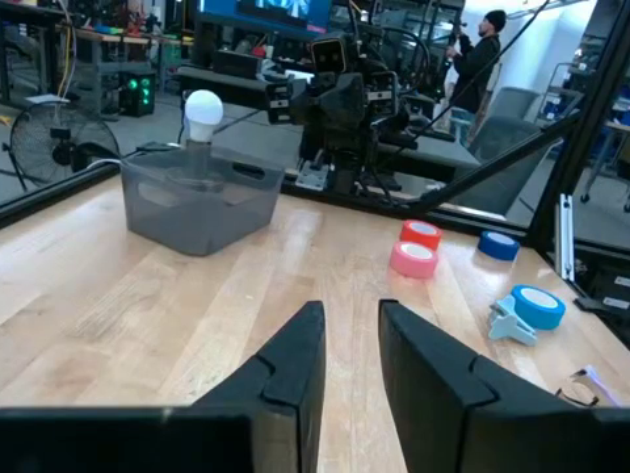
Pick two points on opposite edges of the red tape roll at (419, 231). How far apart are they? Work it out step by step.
Actual span ≈ 5.6 cm
Edge pixels: (403, 229), (439, 239)
Span in the image = √((439 − 403)² + (239 − 229)²) = 37 px
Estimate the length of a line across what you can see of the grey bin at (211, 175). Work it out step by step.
Actual span ≈ 19.6 cm
Edge pixels: (122, 179), (269, 218)
Span in the image = √((269 − 122)² + (218 − 179)²) = 152 px
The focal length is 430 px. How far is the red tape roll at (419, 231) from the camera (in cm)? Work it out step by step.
Depth = focal length × actual span / span in the image = 430 × 5.6 / 37 = 65.1 cm
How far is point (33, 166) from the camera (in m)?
2.37
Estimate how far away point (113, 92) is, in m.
4.53
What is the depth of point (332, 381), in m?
0.34
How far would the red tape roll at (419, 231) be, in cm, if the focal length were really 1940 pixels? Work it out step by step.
Depth = focal length × actual span / span in the image = 1940 × 5.6 / 37 = 293.6 cm
